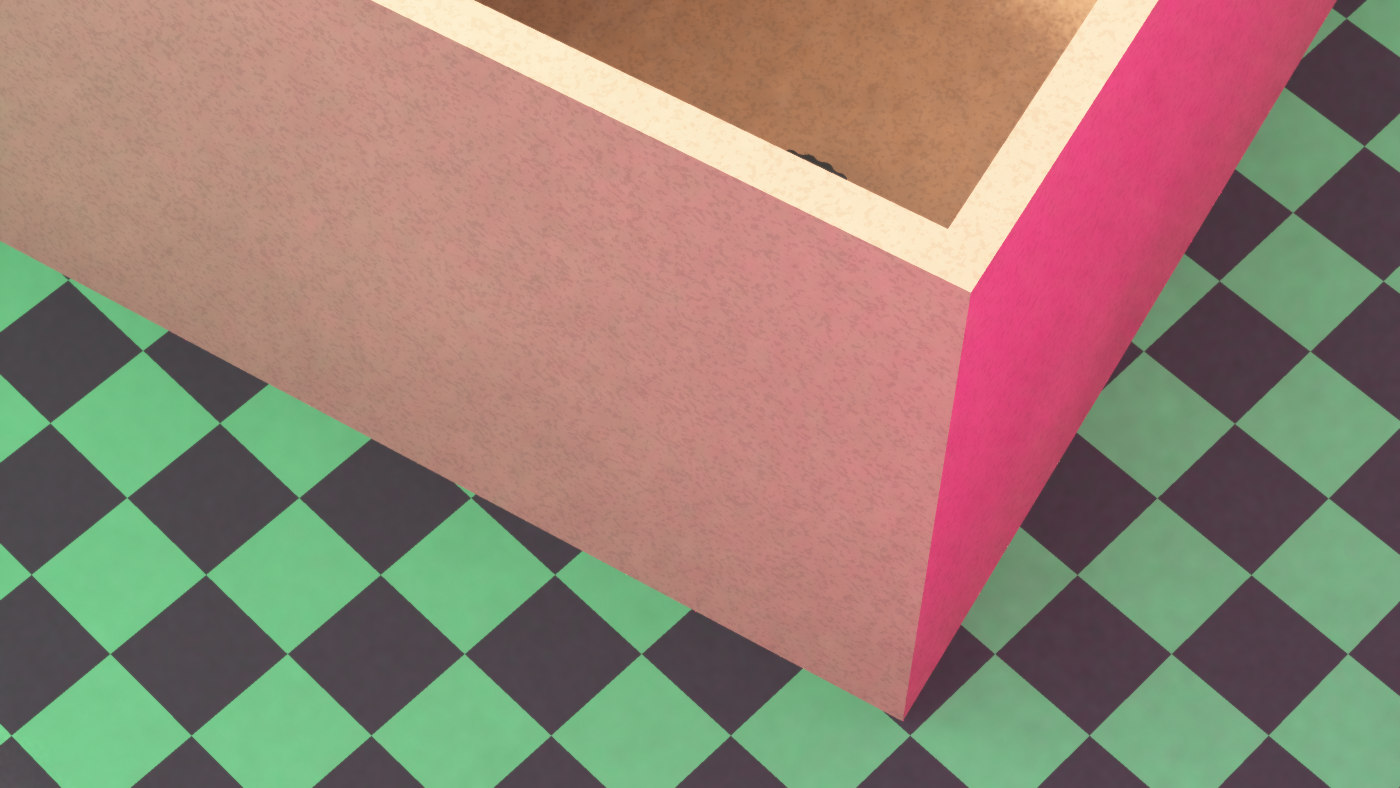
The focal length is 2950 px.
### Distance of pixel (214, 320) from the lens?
The camera is 65.3 cm from pixel (214, 320).

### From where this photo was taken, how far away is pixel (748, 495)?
57.9 cm, roughly.

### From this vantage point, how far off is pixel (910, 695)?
Close to 61.8 cm.

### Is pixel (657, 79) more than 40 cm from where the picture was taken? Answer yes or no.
yes

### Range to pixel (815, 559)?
The depth is 58.6 cm.

